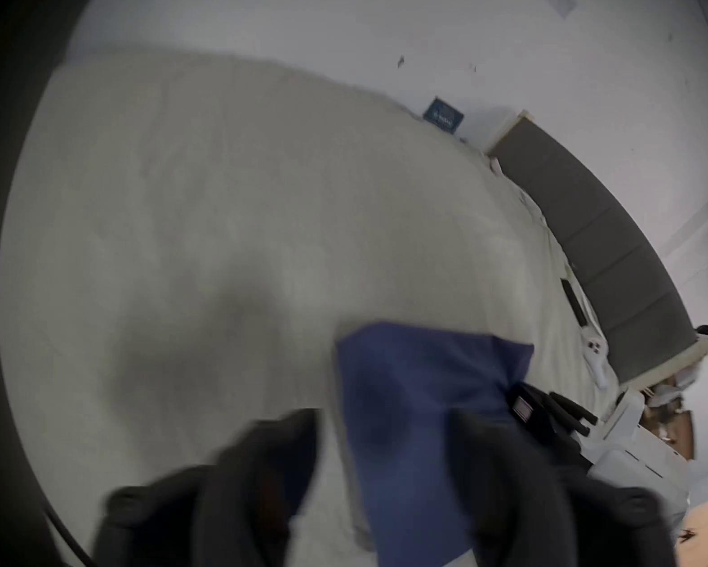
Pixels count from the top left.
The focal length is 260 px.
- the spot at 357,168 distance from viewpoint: 34.8 centimeters
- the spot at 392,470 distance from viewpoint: 14.0 centimeters
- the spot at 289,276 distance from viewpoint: 20.5 centimeters
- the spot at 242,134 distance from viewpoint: 27.9 centimeters
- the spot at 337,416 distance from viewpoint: 15.7 centimeters
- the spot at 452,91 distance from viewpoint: 85.4 centimeters
